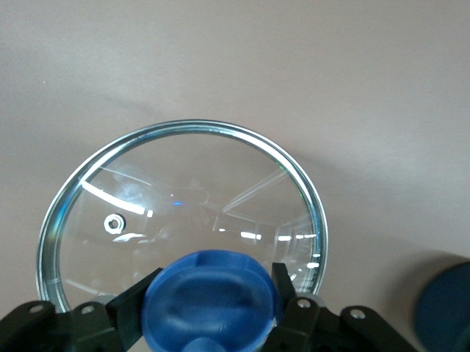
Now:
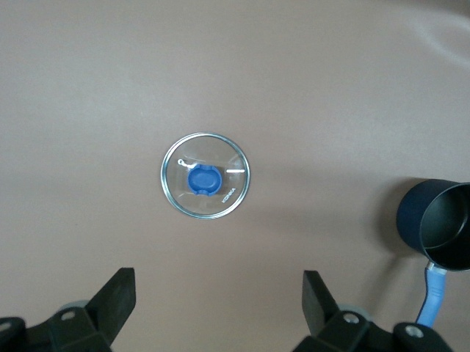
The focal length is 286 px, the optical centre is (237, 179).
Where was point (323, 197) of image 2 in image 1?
hidden
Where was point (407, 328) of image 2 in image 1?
on the gripper
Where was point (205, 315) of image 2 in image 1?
out of view
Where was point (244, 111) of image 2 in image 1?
[216, 110]
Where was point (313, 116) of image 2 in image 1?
[325, 139]
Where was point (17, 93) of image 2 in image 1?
out of view
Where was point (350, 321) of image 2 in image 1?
on the gripper
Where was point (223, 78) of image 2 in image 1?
[191, 49]
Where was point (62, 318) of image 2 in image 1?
on the gripper
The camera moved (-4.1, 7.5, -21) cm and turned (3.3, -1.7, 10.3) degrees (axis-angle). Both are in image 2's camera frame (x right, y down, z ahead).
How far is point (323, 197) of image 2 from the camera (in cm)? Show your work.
Match in image 1: hidden, so can't triangulate
Depth by eye: about 58.3 cm
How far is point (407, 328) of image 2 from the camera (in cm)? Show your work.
Match in image 1: it moves with the camera, so can't triangulate
Depth by eye: about 9.8 cm
